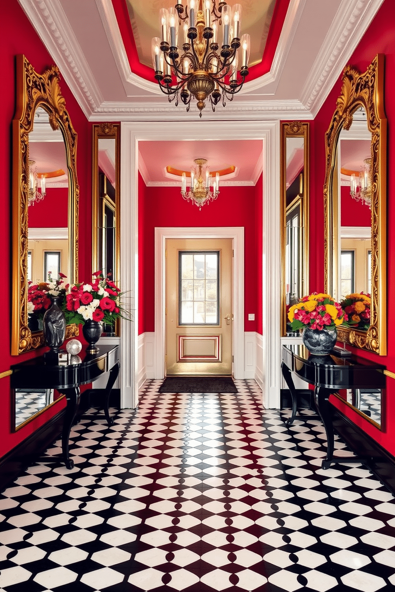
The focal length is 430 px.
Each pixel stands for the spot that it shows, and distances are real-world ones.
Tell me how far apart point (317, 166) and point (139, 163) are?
274 centimetres

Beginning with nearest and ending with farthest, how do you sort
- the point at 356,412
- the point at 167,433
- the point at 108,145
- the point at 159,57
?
the point at 159,57 → the point at 356,412 → the point at 167,433 → the point at 108,145

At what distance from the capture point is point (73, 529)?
257cm

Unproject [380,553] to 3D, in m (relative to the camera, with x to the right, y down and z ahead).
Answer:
(1.00, 1.40, 2.32)

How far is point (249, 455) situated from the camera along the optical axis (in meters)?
3.84

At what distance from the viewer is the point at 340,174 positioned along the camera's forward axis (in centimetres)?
427

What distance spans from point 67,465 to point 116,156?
377 cm

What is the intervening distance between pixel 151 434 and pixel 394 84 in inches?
149

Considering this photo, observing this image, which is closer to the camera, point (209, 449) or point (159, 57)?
point (159, 57)

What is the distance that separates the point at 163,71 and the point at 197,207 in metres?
4.36

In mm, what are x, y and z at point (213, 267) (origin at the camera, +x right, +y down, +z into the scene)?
(305, -531, 8078)

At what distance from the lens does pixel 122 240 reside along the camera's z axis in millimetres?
5465

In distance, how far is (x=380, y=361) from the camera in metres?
3.28

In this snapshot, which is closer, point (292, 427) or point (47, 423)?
point (47, 423)

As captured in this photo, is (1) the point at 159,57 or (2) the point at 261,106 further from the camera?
(2) the point at 261,106

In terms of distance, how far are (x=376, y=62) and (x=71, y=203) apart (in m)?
3.14

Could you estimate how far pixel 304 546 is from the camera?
94.0 inches

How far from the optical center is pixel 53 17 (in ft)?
11.8

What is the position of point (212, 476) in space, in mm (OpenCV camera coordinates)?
(115, 1428, 3371)

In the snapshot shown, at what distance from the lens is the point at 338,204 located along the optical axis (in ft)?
14.2

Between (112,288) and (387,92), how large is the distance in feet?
10.0

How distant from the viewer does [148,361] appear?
25.0 feet

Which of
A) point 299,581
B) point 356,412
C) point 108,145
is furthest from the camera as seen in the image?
point 108,145
